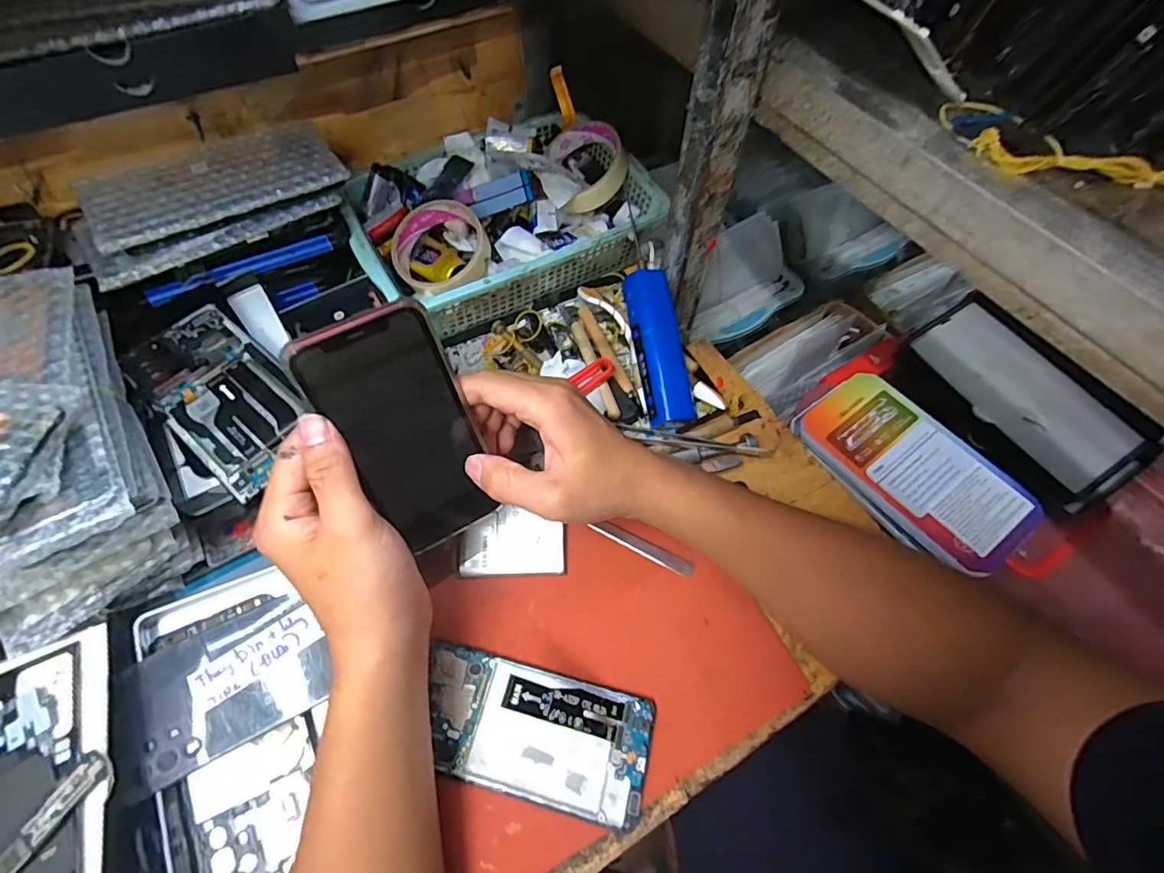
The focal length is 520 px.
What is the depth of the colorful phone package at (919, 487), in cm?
42.7
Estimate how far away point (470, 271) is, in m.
0.459
